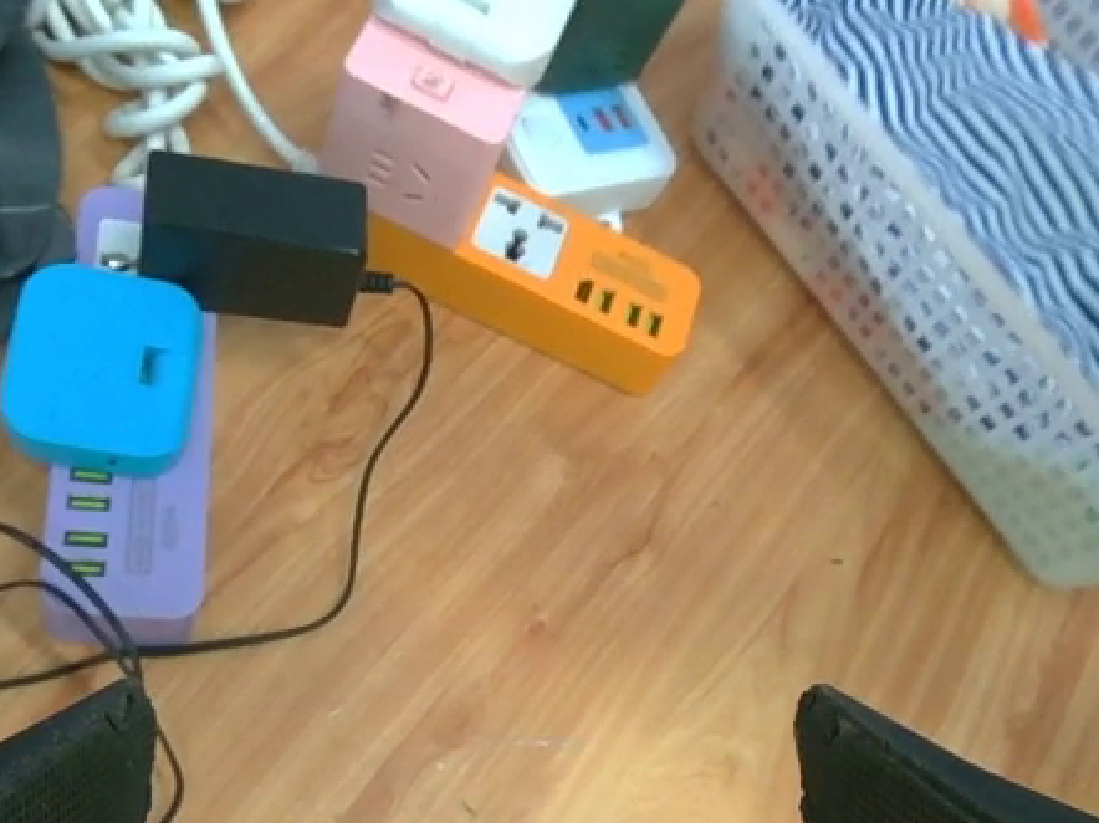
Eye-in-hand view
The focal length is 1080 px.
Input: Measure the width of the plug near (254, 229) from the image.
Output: 5 cm
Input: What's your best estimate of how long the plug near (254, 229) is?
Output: 7 cm
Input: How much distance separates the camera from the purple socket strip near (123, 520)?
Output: 34 cm
